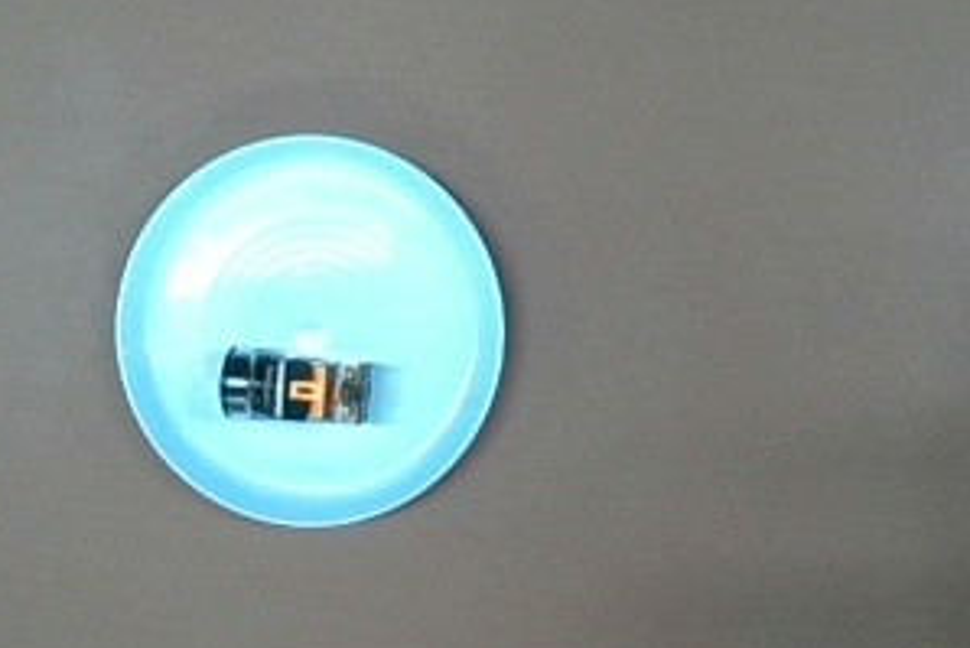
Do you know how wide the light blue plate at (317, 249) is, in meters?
~0.184 meters.
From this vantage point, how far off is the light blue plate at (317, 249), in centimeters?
~60.7 centimeters.
